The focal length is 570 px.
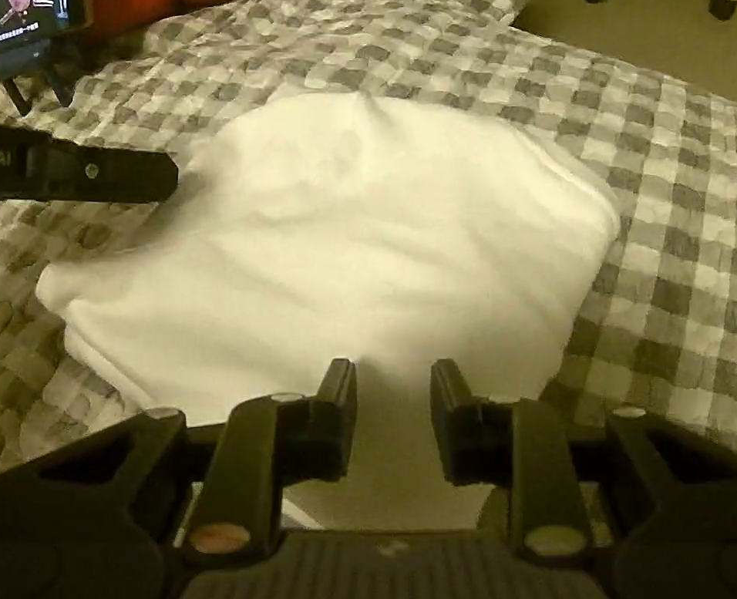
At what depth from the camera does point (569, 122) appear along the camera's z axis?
0.288 meters

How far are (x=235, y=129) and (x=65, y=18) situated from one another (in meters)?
0.235

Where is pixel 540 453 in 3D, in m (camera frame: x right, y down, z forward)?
(0.024, 0.023, 0.078)

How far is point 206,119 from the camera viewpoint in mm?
318

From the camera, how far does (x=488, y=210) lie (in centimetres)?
21.6

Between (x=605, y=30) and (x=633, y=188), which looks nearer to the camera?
(x=633, y=188)

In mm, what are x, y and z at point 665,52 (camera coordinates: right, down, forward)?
(601, -484, 964)

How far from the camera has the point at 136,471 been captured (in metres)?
0.070

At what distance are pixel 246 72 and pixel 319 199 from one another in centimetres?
15.8

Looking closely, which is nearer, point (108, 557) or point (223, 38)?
point (108, 557)

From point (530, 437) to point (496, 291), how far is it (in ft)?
0.367

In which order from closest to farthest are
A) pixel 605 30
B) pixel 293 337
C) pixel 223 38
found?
pixel 293 337, pixel 223 38, pixel 605 30

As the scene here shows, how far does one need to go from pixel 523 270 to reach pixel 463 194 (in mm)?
44

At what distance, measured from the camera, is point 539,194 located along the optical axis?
0.217m

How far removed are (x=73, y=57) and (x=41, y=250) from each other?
23.1 centimetres

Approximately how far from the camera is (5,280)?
273 mm

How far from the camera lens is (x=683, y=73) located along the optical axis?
921 mm

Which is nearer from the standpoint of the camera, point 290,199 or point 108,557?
point 108,557

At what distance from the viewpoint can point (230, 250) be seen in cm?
21.4

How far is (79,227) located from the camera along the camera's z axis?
0.285m

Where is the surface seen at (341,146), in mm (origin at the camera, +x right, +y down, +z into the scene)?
(-12, -65, 239)

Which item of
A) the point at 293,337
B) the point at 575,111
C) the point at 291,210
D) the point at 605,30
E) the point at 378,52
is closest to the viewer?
the point at 293,337

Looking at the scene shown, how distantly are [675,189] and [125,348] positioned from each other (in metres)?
0.258
